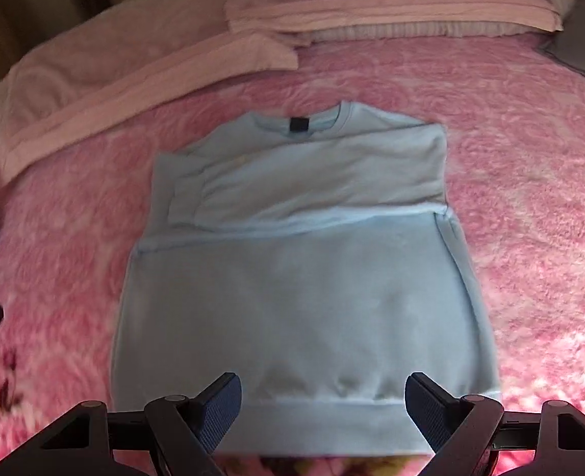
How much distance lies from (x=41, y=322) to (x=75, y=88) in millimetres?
518

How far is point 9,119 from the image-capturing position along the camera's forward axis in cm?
70.4

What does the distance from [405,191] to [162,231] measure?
35.1cm

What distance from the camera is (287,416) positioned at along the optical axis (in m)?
0.36

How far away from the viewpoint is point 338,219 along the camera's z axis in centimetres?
49.4

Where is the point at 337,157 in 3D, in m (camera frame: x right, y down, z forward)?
(0.068, -0.124, 0.572)

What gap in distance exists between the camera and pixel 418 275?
0.43 meters

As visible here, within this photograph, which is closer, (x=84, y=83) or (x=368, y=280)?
(x=368, y=280)

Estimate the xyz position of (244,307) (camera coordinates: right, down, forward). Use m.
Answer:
(-0.058, 0.081, 0.445)

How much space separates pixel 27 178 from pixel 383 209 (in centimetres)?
82.0

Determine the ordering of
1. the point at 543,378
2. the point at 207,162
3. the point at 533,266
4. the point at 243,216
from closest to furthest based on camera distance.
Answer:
the point at 543,378, the point at 533,266, the point at 243,216, the point at 207,162

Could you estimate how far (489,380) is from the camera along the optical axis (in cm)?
32.5

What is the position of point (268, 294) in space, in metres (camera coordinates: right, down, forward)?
(-0.029, 0.067, 0.451)

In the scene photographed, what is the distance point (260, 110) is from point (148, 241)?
0.33 m

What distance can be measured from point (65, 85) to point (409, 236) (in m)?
0.80

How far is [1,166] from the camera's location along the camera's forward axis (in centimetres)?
71.7

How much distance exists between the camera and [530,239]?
0.43 meters

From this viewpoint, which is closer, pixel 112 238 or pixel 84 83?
pixel 112 238

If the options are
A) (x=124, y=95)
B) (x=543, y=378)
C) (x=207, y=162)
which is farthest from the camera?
(x=124, y=95)

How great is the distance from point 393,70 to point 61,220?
2.343 feet

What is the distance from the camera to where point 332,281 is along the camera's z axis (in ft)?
1.47

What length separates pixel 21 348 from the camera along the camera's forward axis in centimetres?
47.5

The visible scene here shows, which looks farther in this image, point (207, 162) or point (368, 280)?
point (207, 162)
